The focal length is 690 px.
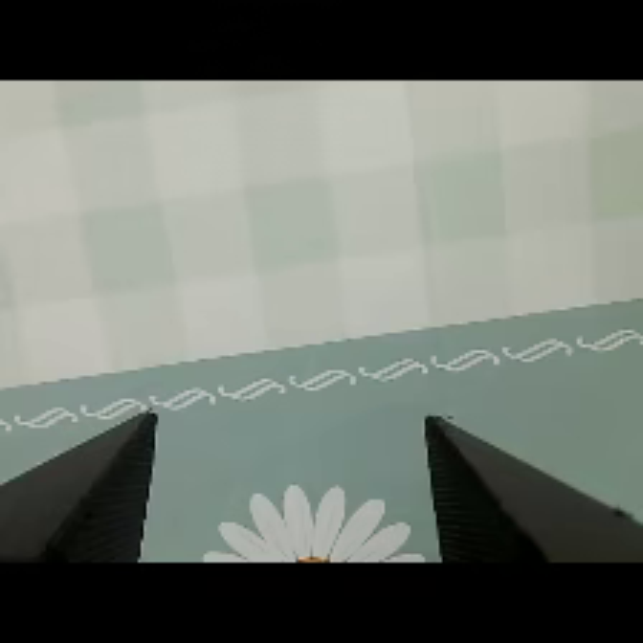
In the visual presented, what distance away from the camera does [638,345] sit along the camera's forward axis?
0.326 m

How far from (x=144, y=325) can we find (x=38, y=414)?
7.2 centimetres

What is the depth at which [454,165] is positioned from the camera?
0.311 m

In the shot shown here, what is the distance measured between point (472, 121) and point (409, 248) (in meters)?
0.062

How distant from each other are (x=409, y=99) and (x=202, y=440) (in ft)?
0.619

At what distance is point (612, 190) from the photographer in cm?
31.1

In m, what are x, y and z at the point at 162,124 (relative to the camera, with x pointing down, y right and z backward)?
(-0.094, -0.062, -0.311)

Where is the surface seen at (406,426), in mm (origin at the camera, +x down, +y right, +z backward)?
(46, 52, -338)

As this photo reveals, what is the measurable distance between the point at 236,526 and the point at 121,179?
180 millimetres

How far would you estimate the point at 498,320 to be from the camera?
326 mm

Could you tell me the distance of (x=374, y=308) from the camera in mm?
327

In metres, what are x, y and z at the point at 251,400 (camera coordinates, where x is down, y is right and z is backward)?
(0.033, -0.024, -0.338)

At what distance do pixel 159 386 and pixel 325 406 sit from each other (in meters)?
0.082

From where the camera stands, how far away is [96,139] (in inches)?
12.32

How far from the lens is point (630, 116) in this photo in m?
0.304

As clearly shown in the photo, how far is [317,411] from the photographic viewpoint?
338 millimetres

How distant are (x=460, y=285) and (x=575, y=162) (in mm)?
74

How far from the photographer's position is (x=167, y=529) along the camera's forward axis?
1.160ft
